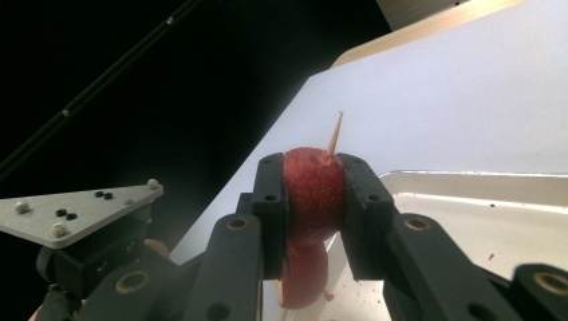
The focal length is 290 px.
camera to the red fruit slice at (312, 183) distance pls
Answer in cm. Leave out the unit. 8.9
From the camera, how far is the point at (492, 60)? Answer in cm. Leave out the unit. 25.7
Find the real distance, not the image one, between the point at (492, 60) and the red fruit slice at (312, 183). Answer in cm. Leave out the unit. 26.1
